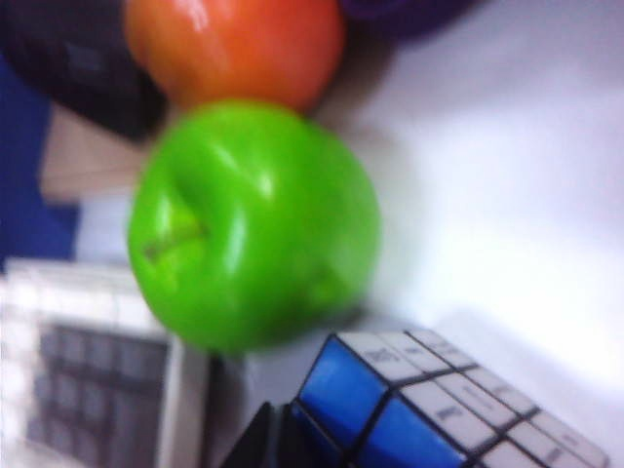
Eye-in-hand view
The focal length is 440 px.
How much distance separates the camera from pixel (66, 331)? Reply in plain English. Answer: The picture puts pixel (66, 331) at a depth of 18 centimeters.
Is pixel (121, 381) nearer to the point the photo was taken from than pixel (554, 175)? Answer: No
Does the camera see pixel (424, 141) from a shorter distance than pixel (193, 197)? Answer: No
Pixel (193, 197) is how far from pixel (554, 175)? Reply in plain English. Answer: Pixel (554, 175) and pixel (193, 197) are 10 centimeters apart.
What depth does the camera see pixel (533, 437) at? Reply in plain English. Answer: The picture puts pixel (533, 437) at a depth of 9 centimeters.
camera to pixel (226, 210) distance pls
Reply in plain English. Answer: Measured from the camera, pixel (226, 210) is 11 centimeters away.
